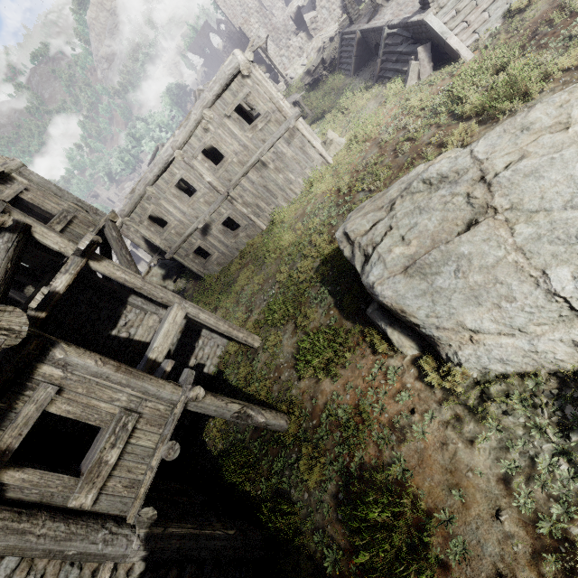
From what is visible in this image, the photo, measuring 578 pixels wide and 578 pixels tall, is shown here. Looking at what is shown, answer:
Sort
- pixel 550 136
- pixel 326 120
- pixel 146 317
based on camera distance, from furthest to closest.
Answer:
pixel 326 120 → pixel 146 317 → pixel 550 136

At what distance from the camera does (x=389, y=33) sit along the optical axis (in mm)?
13672

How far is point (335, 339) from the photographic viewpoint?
24.9 ft

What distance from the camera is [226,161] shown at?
1313 centimetres

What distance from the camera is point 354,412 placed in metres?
6.23

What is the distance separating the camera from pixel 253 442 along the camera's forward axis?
787 centimetres

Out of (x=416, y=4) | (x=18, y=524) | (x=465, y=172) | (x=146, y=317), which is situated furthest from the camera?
(x=416, y=4)

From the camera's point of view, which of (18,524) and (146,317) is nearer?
(18,524)

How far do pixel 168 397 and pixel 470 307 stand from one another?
18.4 feet

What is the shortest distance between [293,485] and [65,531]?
4.14 meters

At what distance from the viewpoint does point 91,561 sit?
164 inches

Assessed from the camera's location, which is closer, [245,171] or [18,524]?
[18,524]

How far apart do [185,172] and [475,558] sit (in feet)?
49.2

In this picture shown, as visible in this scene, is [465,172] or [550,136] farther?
[465,172]

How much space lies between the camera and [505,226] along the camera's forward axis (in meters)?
4.50

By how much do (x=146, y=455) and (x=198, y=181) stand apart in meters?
11.8

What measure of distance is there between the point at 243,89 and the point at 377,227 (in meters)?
9.29

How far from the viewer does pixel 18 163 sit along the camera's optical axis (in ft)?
27.7

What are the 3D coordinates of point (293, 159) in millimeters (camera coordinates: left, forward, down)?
(-188, 13383, -6001)

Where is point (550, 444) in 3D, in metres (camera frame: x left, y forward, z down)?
(-3.65, 4.04, 2.18)

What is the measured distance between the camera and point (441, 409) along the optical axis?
520 centimetres

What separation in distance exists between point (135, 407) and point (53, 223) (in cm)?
700

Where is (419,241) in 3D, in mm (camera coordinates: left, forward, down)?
(-2462, 5453, -895)
